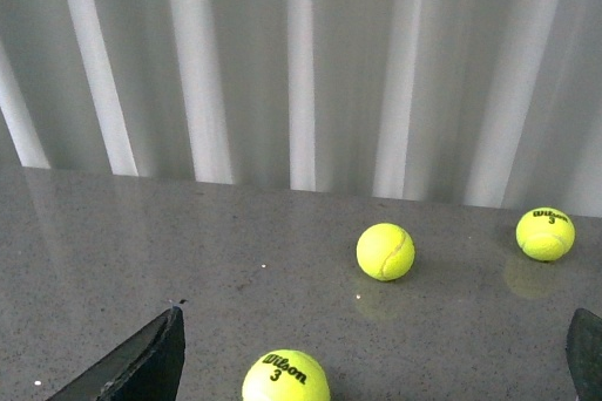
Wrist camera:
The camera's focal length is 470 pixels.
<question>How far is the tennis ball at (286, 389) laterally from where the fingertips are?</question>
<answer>left by 4.0cm</answer>
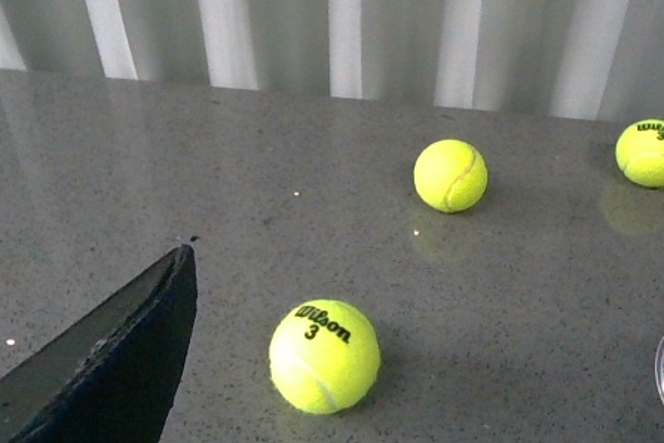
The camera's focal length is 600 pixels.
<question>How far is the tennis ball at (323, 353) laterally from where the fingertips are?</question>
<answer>left by 4.2cm</answer>
